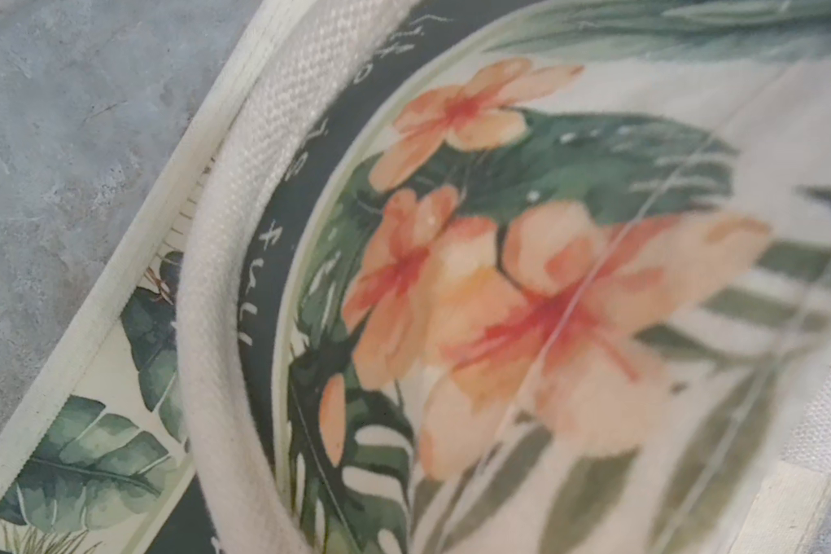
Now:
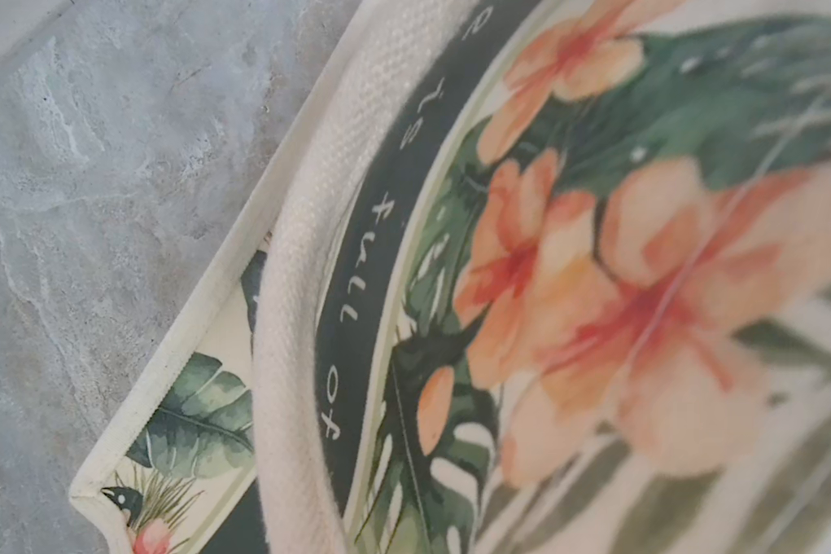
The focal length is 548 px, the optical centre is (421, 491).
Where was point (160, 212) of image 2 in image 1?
[68, 236]
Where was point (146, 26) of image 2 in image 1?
[60, 59]
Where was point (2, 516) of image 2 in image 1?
out of view
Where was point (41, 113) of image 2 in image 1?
out of view
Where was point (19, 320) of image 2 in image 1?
out of view
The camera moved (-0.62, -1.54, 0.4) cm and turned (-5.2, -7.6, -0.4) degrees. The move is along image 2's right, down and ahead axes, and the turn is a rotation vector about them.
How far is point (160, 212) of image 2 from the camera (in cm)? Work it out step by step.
Match in image 1: (68, 236)
Lens distortion: small, but non-square pixels can throw off triangulation
Estimated depth ≈ 35.4 cm
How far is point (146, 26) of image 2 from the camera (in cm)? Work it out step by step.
Match in image 1: (60, 59)
Lens distortion: small, but non-square pixels can throw off triangulation
Estimated depth ≈ 36.5 cm
